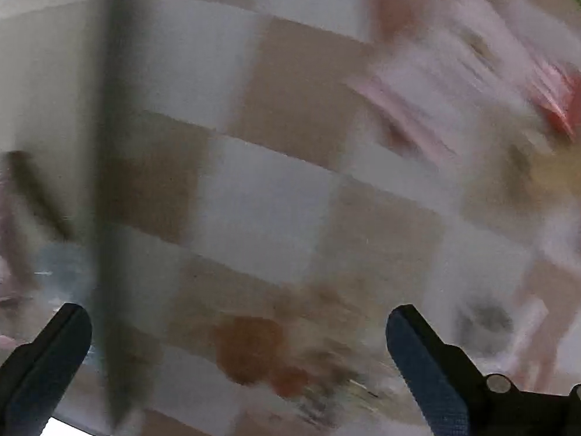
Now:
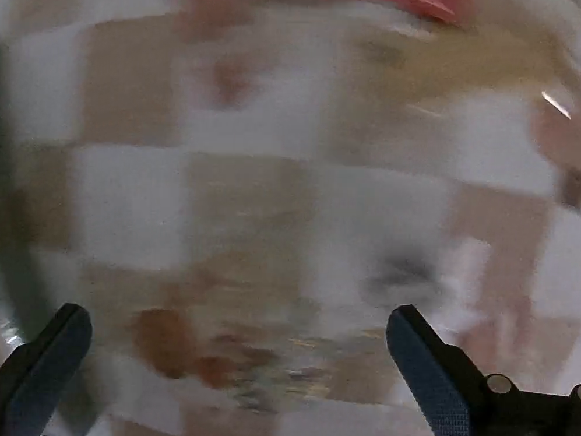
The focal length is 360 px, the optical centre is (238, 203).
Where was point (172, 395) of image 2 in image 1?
[234, 399]
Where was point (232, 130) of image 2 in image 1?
[389, 168]
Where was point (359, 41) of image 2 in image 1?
[504, 124]
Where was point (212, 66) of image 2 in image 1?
[386, 105]
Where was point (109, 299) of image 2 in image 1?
[203, 297]
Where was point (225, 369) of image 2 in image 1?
[304, 381]
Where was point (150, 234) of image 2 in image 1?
[277, 243]
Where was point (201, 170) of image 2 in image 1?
[350, 197]
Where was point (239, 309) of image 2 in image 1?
[340, 329]
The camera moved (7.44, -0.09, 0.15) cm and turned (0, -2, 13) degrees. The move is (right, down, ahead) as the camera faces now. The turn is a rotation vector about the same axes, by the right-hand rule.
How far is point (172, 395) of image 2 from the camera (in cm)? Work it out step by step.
Same point in image 1: (234, 399)
Lens distortion: too large to triangulate
Depth ≈ 20.2 cm
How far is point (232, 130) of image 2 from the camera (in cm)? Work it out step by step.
Same point in image 1: (389, 168)
Lens distortion: too large to triangulate
Depth ≈ 15.5 cm
